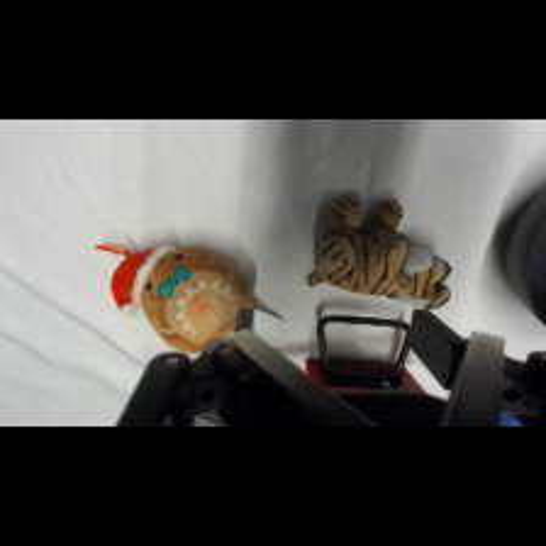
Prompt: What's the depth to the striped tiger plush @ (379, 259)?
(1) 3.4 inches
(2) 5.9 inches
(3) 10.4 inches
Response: 3

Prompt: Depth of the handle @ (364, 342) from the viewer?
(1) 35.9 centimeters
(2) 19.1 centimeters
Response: 1

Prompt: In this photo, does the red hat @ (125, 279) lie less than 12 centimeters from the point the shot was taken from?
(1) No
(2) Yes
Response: 1

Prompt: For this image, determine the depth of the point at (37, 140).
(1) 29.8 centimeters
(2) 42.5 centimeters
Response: 1

